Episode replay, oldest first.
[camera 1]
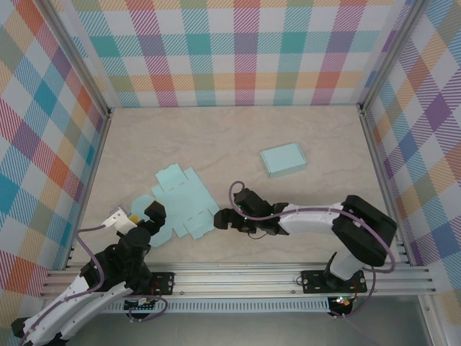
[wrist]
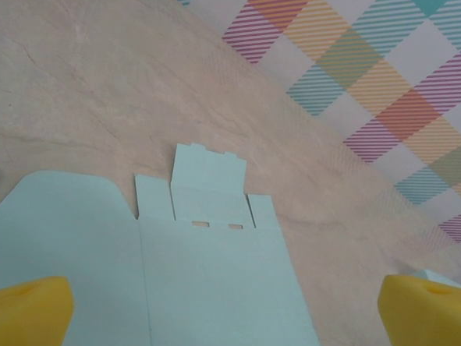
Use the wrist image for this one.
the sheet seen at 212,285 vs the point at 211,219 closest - The sheet seen at 212,285.
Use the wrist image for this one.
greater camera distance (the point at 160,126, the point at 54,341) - The point at 160,126.
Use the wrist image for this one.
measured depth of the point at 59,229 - 0.22 m.
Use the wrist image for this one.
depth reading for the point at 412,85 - 0.60 m.
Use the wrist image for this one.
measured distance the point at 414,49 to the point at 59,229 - 0.64 m.
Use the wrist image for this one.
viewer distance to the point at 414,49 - 0.57 m.
